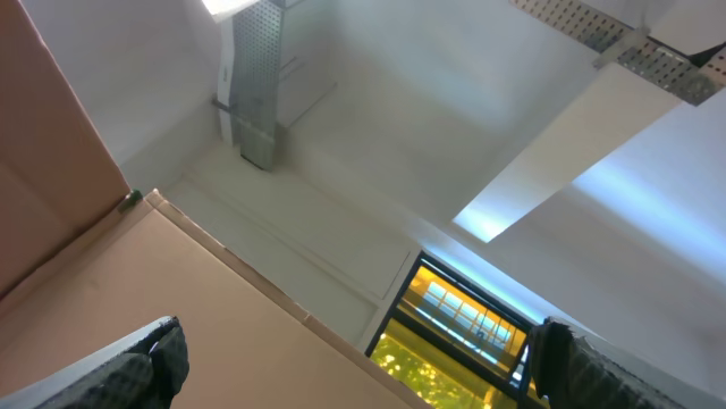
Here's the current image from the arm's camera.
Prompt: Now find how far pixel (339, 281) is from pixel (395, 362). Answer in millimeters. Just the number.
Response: 764

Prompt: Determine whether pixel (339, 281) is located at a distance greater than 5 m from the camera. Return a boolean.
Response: false

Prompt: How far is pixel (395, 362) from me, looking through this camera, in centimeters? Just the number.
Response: 281.1

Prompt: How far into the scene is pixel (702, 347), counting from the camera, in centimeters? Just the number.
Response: 250.1

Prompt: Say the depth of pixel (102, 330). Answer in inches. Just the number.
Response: 31.3

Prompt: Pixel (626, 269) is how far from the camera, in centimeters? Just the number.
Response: 249.9

